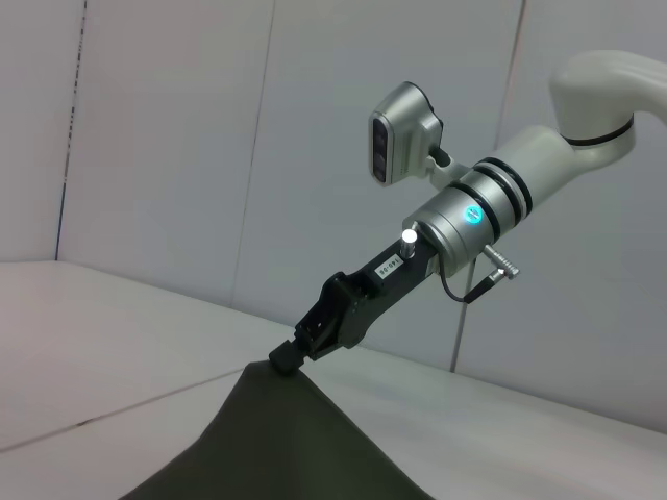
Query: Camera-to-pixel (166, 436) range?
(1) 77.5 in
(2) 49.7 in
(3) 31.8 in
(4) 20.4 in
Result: (4)
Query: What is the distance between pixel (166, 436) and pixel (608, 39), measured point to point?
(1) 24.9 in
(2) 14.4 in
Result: (1)
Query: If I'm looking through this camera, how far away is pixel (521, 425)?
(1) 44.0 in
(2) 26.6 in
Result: (2)
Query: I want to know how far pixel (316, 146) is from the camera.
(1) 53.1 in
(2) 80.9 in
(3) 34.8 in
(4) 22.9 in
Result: (3)
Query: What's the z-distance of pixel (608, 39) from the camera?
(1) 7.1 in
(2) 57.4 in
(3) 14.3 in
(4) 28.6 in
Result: (4)
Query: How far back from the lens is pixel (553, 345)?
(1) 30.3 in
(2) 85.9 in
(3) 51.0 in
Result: (1)
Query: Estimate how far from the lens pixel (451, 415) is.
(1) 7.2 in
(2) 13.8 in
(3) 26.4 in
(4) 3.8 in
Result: (3)
